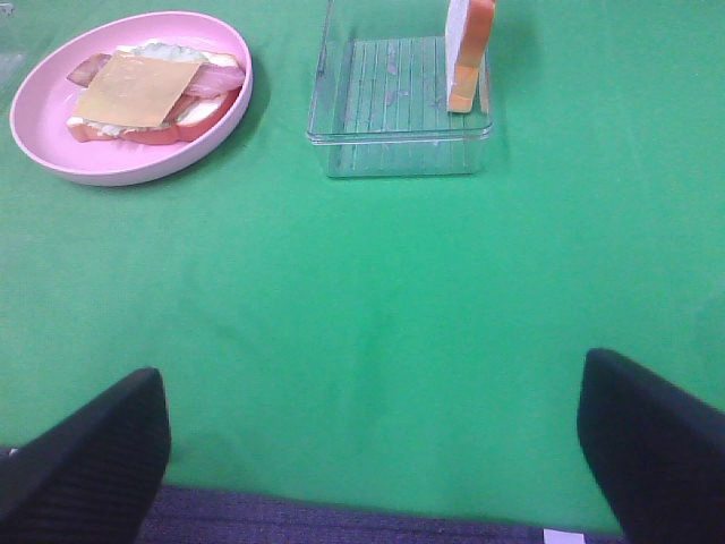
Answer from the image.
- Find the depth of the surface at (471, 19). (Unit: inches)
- 15 inches
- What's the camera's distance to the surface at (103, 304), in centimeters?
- 39 centimeters
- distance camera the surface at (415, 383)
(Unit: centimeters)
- 33 centimeters
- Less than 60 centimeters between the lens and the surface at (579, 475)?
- Yes
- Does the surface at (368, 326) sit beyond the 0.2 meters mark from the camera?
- Yes
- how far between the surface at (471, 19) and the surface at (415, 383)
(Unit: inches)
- 10 inches
